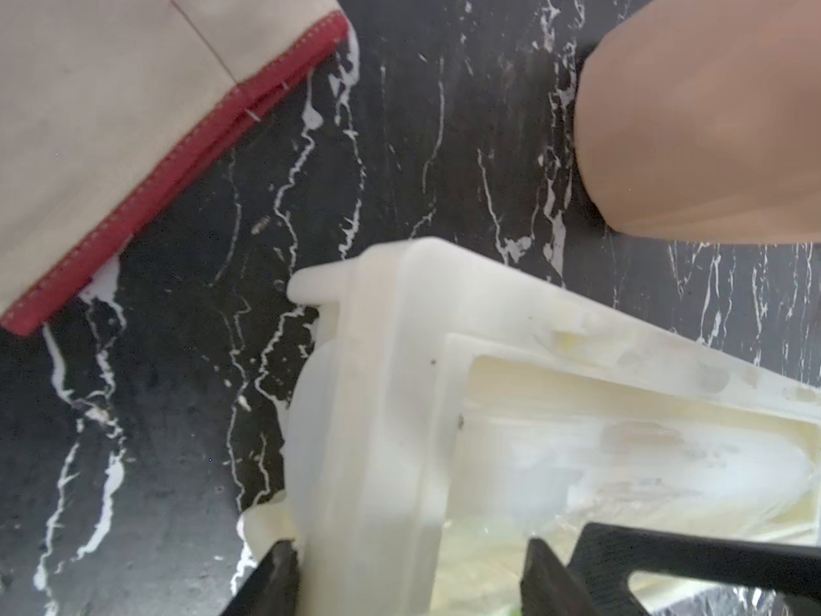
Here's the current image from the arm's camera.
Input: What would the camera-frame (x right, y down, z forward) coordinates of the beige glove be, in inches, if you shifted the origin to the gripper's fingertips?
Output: [-3.7, -3.8, 0.2]
